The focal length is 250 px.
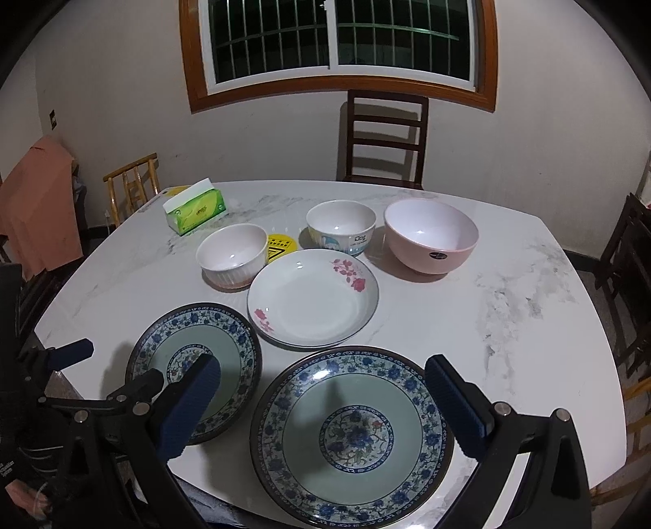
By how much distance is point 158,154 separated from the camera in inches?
46.72

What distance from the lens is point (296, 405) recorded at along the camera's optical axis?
23.5cm

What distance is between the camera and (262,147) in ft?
3.700

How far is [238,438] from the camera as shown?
0.214 metres

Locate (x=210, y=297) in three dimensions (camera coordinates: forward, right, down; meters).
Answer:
(0.361, -0.171, 0.025)

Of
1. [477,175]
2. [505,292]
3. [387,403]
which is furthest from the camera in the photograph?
[477,175]

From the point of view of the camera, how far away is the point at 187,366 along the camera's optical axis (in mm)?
270

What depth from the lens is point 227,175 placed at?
1257 mm

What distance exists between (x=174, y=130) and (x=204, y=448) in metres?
1.558

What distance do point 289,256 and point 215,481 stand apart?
0.318 metres

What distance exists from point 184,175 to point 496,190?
5.921 ft

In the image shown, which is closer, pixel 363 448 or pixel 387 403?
pixel 363 448

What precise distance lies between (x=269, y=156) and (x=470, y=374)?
4.161 ft

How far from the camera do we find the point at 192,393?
3.03 inches

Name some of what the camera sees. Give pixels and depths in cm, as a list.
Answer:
- marble table [529,305]: 31.0 cm
- white floral plate [313,299]: 35.0 cm

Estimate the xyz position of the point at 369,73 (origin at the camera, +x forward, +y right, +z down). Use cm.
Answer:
(80.4, 21.1, -91.6)

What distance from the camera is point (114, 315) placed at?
1.110ft
